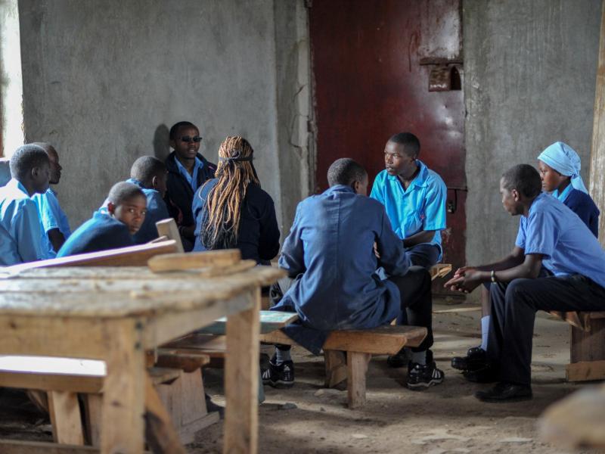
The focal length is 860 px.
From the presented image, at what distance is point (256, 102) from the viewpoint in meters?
8.40

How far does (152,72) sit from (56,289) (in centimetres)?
426

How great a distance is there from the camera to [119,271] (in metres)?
3.38

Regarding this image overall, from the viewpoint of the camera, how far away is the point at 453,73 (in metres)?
8.01

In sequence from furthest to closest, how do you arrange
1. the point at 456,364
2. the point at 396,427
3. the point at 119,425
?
the point at 456,364 → the point at 396,427 → the point at 119,425

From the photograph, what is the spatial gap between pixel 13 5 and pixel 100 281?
3.36 m

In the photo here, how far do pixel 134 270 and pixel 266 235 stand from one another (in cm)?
238

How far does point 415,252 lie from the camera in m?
5.77

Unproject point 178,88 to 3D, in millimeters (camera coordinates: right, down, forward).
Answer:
(-1050, -1178, 7336)

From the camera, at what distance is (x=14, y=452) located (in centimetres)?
384

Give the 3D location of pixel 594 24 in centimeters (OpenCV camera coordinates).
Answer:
(245, -170, 724)

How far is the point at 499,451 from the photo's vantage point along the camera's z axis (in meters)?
4.20

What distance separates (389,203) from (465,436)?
2.09 m

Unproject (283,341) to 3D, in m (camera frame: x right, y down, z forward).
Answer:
(-0.11, 0.67, 5.08)

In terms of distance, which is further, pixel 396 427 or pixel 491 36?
pixel 491 36

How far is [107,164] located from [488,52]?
3.52m

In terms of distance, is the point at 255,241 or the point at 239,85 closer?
the point at 255,241

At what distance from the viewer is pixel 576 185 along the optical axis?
595 cm

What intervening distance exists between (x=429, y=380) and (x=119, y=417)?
2991 mm

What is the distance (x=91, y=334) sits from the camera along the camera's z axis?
2758mm

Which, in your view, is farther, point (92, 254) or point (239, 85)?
point (239, 85)

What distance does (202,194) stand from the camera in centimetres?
578

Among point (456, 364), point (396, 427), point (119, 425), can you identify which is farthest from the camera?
point (456, 364)
